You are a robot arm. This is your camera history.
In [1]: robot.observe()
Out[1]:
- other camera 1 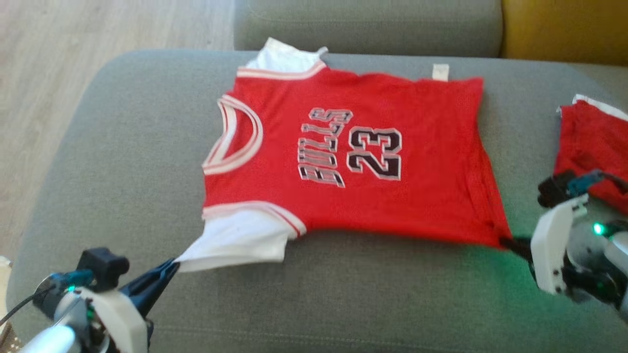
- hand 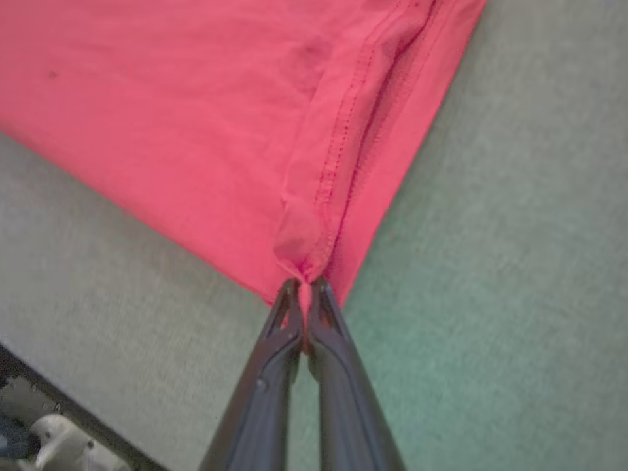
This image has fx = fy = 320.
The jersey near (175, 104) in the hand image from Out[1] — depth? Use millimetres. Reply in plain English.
It's roughly 159 mm from the lens.
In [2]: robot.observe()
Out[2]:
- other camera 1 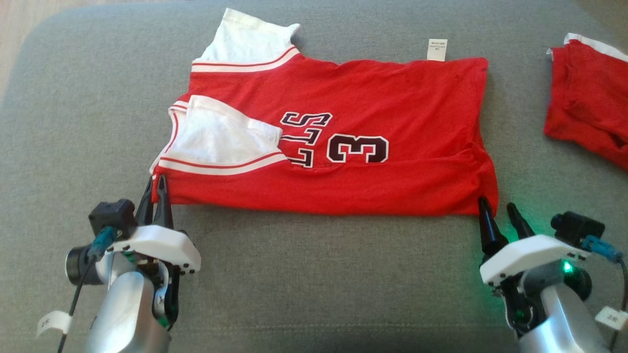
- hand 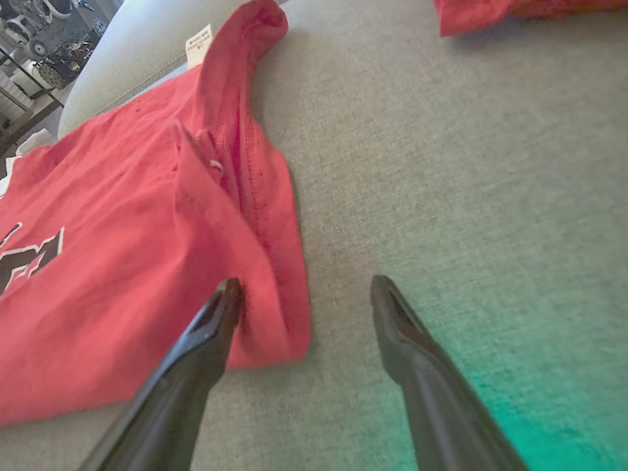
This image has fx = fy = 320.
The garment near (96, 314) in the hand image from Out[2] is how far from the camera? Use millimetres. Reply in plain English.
Around 124 mm.
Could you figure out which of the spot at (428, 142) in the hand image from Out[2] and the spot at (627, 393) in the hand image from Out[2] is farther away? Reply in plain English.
The spot at (428, 142) in the hand image from Out[2] sits farther back.
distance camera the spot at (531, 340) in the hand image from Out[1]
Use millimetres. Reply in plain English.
127 mm, roughly.
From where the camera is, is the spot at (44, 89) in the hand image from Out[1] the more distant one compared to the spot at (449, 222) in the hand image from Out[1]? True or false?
true
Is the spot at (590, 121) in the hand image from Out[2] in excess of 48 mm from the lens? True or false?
true
